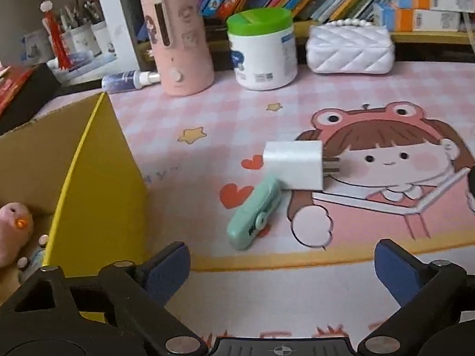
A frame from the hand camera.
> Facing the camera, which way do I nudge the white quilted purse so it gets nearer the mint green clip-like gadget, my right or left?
Right
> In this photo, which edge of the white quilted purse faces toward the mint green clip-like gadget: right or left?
Left
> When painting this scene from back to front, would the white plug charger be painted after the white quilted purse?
Yes
